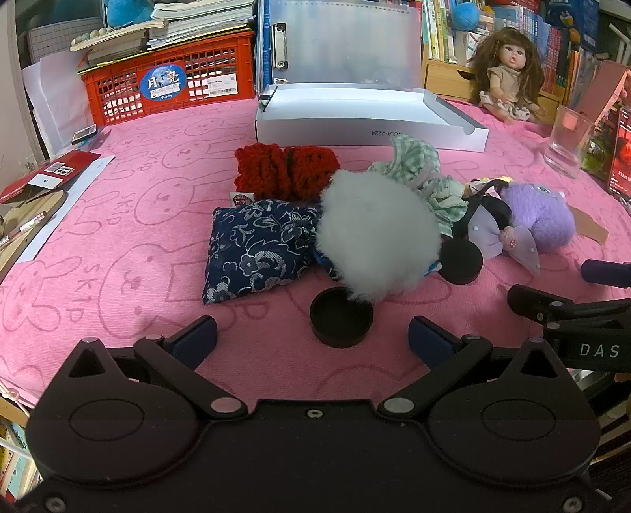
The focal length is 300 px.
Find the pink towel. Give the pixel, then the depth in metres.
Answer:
(130, 221), 0.227 metres

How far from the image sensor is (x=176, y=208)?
23.8 cm

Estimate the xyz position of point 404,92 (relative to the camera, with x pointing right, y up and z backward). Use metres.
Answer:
(0.171, 0.295, -0.480)

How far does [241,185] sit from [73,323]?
16.3 centimetres

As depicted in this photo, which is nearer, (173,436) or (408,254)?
(173,436)

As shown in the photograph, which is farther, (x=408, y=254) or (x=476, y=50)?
(x=476, y=50)

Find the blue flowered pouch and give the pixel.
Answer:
[256, 249]

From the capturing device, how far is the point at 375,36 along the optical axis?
1.581 feet

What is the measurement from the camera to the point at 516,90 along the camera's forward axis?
0.485m

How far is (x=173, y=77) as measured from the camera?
0.472 meters

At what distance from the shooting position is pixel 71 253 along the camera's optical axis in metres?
0.195

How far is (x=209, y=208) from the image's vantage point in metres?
0.237

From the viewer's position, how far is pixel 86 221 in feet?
0.751

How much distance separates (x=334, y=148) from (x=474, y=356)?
28.6 centimetres

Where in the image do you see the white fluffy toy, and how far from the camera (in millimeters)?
[377,233], 151 millimeters

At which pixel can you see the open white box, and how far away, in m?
(367,126), 0.311 m

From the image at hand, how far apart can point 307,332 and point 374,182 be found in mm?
99

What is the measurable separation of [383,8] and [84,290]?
0.671 metres

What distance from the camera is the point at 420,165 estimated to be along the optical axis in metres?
0.200

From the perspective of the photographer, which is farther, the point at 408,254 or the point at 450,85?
the point at 450,85

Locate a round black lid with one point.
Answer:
(341, 322)

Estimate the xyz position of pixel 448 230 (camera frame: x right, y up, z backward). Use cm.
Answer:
(9.7, 1.3, -19.7)
